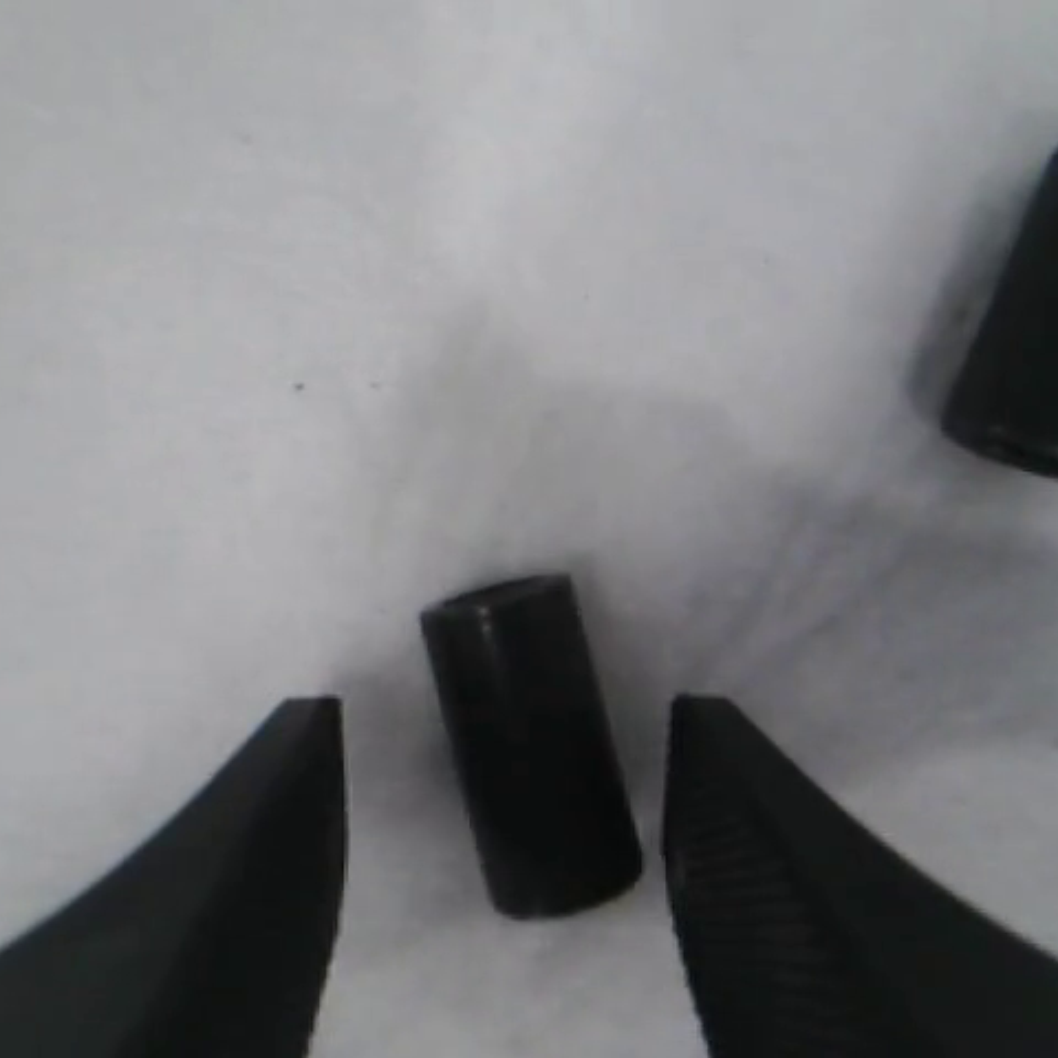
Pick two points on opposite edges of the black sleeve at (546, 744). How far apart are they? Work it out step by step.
Physical size: about 1.8 cm
Edges: (455, 768), (609, 729)
Size in the image = sqrt((609 - 455)^2 + (768 - 729)^2) = 159 px
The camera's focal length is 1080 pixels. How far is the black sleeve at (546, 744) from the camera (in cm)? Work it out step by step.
Depth = focal length * physical size / size in the image = 1080 * 1.8 / 159 = 12.2 cm
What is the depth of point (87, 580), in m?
0.127
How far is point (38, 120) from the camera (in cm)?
12.5
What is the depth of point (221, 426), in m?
0.126
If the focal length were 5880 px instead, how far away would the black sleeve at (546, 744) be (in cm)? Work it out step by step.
Depth = focal length * physical size / size in the image = 5880 * 1.8 / 159 = 66.6 cm
